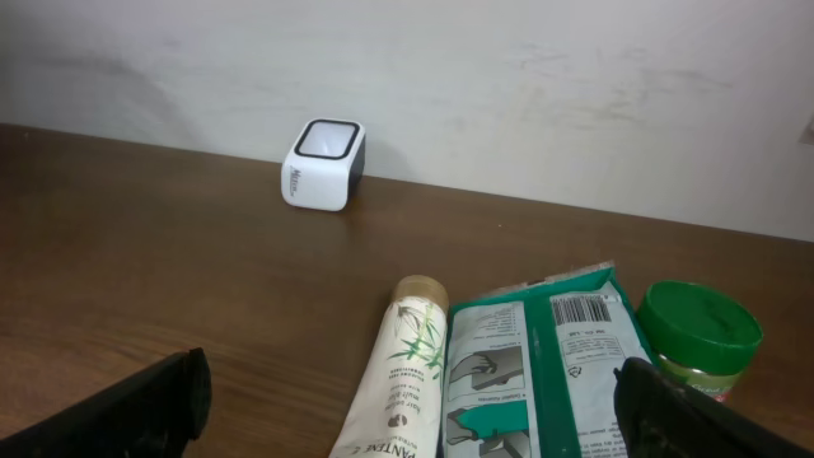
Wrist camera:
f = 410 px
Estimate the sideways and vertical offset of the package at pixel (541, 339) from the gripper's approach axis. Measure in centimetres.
9.6 centimetres right, then 12.0 centimetres down
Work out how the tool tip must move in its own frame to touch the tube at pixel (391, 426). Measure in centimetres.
0.8 centimetres left, then 13.1 centimetres down, then 9.6 centimetres forward
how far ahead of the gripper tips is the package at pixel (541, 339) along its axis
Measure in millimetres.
159 millimetres
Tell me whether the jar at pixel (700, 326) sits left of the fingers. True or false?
False
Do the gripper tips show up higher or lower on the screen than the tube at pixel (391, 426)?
Higher
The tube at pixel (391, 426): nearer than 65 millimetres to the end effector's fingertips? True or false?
False
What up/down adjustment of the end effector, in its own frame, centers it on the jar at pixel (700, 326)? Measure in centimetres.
9.1 centimetres down
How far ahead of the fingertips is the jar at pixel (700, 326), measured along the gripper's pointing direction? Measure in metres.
0.137 metres
